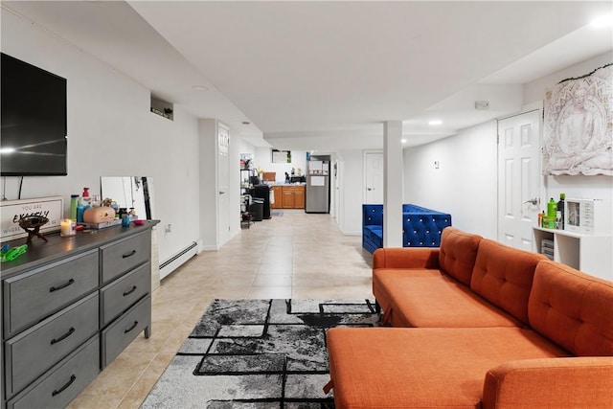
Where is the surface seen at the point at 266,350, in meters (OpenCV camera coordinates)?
(-0.29, 1.07, 2.54)

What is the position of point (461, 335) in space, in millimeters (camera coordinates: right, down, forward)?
(819, 695, 1826)

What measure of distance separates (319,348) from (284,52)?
2.05 meters

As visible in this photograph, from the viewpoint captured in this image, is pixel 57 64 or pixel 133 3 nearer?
pixel 133 3

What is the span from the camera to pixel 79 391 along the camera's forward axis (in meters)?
1.90

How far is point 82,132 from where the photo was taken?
2867mm

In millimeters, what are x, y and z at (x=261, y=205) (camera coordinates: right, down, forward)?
(-1380, 29, 10461)

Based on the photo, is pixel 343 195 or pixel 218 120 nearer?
pixel 218 120

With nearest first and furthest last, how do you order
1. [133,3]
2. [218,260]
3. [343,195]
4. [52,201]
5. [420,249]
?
[133,3] → [52,201] → [420,249] → [218,260] → [343,195]

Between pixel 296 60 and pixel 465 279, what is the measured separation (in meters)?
2.06

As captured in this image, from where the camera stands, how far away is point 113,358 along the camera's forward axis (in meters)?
2.23

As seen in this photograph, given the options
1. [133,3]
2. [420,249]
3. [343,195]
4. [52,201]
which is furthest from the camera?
[343,195]

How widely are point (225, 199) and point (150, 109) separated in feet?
9.59

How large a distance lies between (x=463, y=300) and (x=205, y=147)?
4.96m

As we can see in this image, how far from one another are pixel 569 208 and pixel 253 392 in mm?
3299

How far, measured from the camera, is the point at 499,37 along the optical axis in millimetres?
1796

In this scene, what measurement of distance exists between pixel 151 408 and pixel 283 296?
1.97 m

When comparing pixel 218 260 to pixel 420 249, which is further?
pixel 218 260

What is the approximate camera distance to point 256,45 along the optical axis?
190cm

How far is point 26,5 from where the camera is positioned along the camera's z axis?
6.86ft

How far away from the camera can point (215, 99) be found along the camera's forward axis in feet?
15.0

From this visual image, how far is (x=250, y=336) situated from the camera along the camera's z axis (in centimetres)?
277

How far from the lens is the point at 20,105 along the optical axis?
2.08 m
